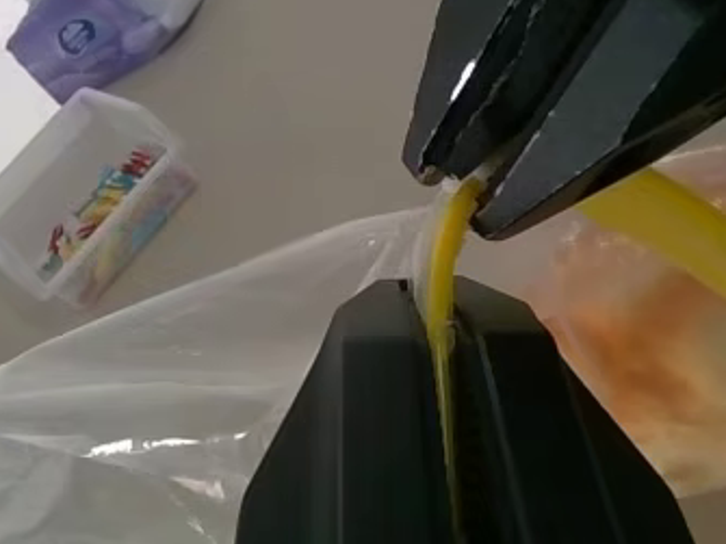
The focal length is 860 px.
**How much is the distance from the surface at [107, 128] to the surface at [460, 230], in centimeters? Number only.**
42.8

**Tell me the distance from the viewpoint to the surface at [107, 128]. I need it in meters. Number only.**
0.475

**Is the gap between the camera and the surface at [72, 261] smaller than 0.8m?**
yes

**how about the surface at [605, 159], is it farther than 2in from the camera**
yes

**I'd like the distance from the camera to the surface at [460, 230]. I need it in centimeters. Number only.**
8.3

